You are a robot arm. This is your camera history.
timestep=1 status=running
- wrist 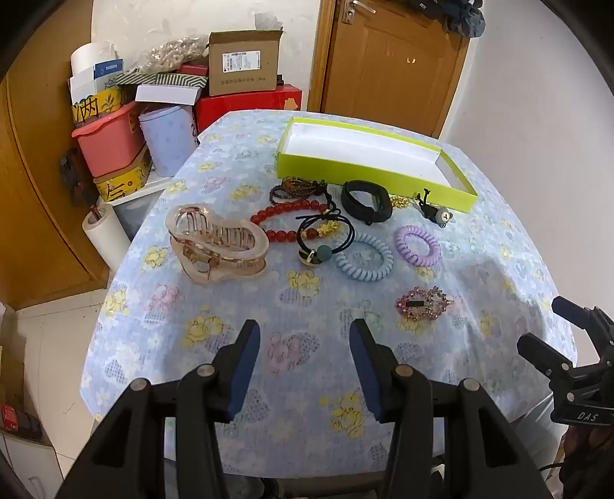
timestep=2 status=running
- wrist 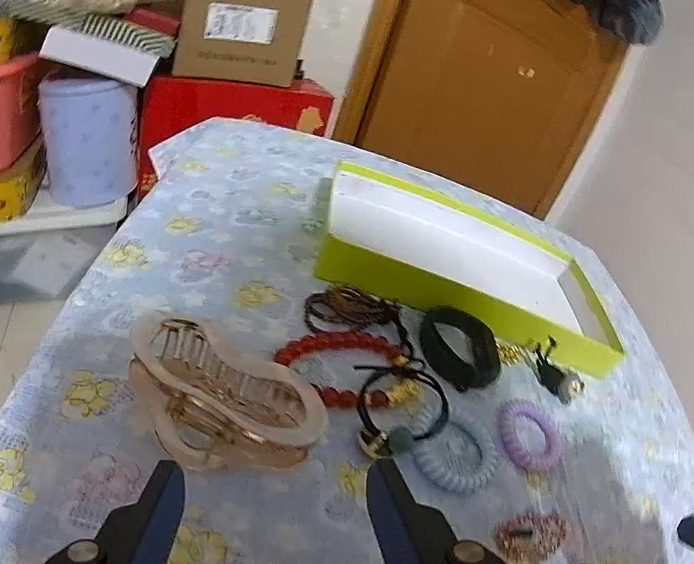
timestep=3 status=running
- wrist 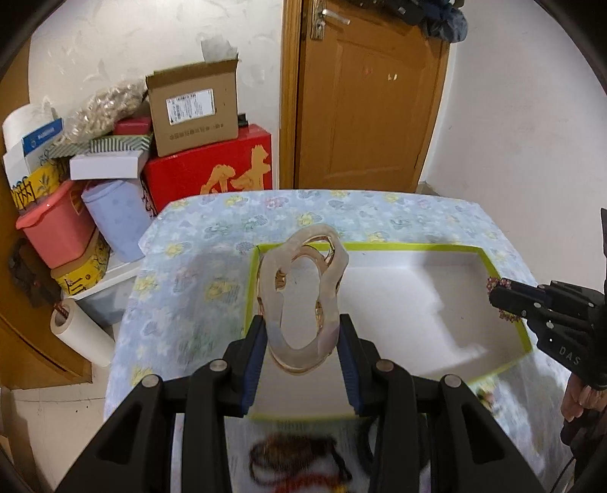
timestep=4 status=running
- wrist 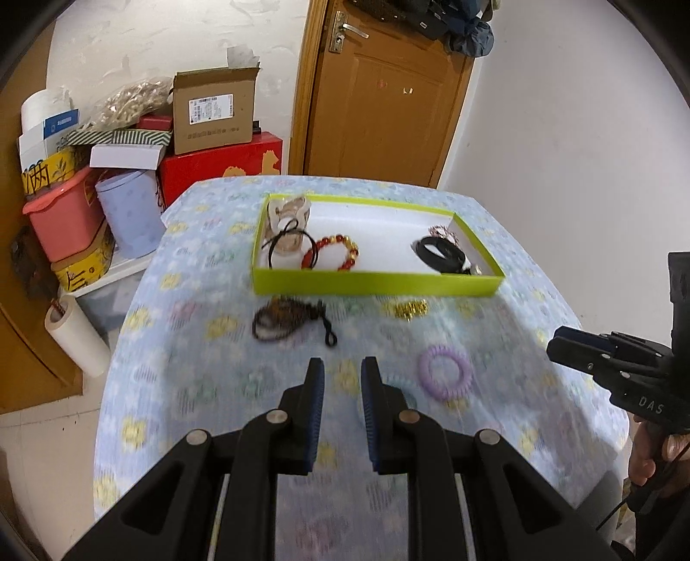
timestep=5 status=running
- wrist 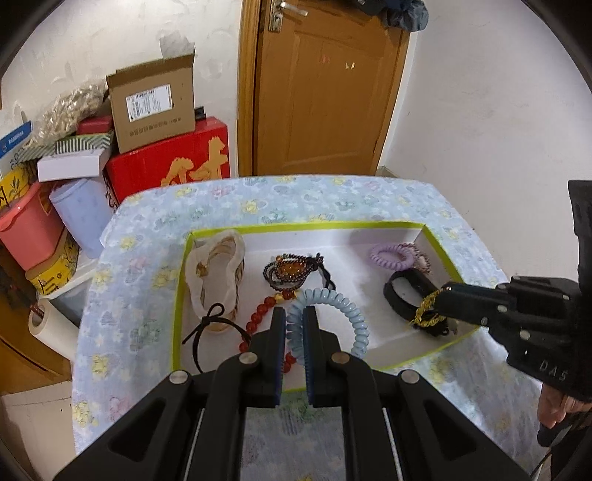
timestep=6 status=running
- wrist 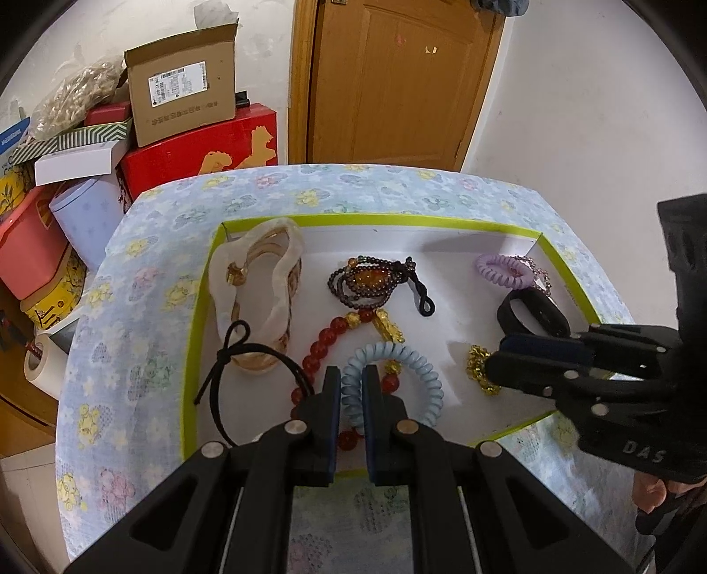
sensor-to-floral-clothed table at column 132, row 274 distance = 16.8cm
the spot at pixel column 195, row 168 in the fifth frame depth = 64.5cm
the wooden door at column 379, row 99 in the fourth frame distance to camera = 87.1cm
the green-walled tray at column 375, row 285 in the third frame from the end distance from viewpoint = 24.8cm
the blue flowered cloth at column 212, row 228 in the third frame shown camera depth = 28.2cm
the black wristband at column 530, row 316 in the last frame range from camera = 18.2cm
